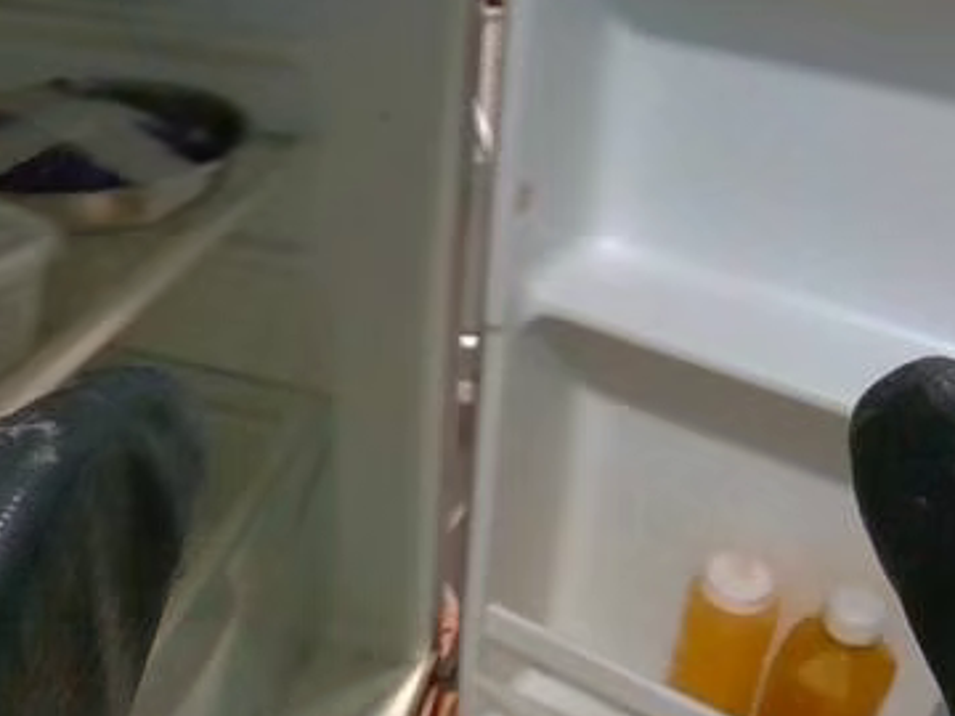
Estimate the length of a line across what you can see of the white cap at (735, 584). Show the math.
Real size ≈ 3.6 cm
Opposite edges: (705, 574), (770, 595)
Apparent size = √((770 − 705)² + (595 − 574)²) = 68 px
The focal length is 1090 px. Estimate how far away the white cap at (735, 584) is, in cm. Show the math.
Distance from the camera = focal length × real size ÷ apparent size = 1090 × 3.6 ÷ 68 = 57.7 cm
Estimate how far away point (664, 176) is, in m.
0.549
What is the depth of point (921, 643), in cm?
9.1
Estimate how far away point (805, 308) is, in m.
0.522
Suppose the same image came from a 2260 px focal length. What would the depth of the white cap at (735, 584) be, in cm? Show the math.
Distance from the camera = focal length × real size ÷ apparent size = 2260 × 3.6 ÷ 68 = 119.6 cm
